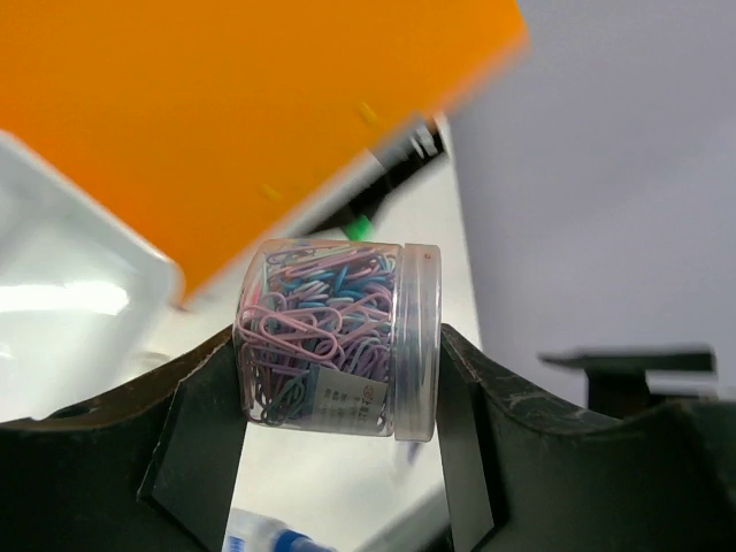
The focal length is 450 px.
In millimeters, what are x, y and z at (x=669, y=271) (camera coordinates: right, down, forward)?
(483, -13, 695)

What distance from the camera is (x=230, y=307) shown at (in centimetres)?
39.3

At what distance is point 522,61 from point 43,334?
0.856 m

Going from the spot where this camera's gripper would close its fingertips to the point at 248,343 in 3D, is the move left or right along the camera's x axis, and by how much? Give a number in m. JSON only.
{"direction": "left", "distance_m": 0.023}

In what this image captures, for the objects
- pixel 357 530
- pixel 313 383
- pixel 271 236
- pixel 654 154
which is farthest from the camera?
pixel 654 154

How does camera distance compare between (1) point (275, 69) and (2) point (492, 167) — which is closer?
(1) point (275, 69)

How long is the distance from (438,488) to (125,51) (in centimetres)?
60.1

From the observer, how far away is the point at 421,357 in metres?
0.113

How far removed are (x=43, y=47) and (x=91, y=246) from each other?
121mm

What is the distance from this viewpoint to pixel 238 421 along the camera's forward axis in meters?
0.123

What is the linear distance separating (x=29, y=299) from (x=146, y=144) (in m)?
0.120

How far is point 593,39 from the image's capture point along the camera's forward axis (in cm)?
76.0

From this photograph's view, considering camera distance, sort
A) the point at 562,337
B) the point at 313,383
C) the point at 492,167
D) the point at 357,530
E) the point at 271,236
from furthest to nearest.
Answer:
the point at 492,167
the point at 562,337
the point at 357,530
the point at 271,236
the point at 313,383

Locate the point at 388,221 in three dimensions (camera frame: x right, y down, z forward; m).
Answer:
(0.039, -0.080, 0.610)

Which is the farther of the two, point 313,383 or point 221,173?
point 221,173

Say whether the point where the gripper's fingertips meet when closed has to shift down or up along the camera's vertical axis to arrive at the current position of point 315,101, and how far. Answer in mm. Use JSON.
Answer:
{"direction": "up", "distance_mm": 134}

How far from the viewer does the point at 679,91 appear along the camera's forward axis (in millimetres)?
687

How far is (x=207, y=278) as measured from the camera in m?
0.345

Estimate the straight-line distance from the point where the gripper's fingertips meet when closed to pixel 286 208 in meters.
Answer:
0.198

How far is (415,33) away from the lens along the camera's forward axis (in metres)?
0.284

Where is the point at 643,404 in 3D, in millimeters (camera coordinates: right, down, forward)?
(230, 100, 362)

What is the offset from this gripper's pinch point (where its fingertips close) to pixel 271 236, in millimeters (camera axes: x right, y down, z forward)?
(-60, -50, 188)

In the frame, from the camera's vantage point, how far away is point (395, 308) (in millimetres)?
115

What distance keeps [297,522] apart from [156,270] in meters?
0.266

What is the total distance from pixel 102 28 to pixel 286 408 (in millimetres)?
259

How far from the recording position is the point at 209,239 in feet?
1.080
